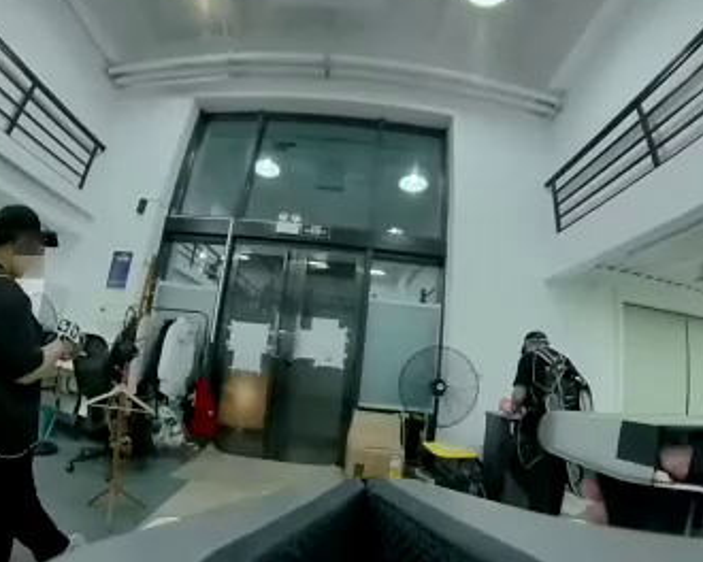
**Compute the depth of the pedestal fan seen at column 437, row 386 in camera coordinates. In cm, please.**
It's about 310.2 cm away.

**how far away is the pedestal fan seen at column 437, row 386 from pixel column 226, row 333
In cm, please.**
Approximately 255.1 cm.

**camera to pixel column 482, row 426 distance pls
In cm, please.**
330.2 cm, roughly.

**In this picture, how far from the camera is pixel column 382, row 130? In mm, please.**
About 4718 mm.

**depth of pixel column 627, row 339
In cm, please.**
Looks like 368.8 cm.

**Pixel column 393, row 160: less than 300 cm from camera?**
Nope

